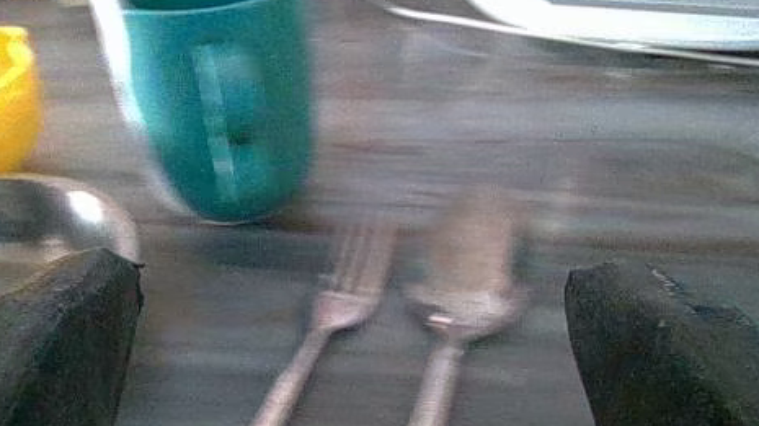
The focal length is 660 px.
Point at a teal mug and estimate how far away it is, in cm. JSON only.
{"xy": [214, 82], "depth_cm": 22.0}
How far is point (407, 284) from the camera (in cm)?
22.3
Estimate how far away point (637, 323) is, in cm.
7.9
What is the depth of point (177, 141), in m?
0.237
